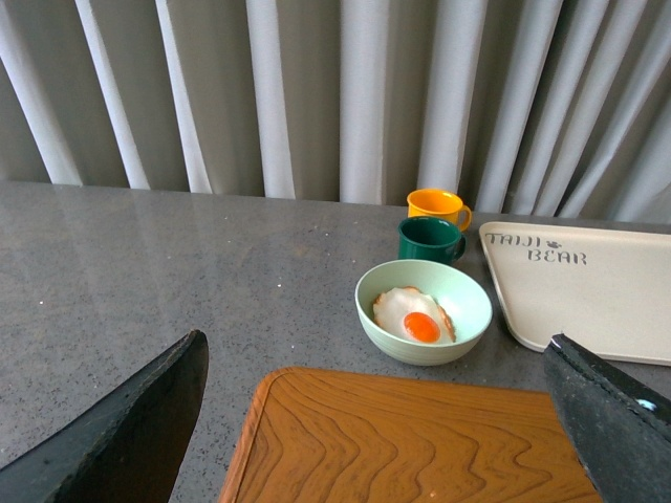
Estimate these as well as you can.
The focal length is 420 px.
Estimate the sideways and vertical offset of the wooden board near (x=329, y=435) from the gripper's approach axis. 1.3 centimetres left; 21.3 centimetres down
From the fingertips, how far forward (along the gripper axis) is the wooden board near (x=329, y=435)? ~13.5 centimetres
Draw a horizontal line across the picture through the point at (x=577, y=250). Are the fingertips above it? no
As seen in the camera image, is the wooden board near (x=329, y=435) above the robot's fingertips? no
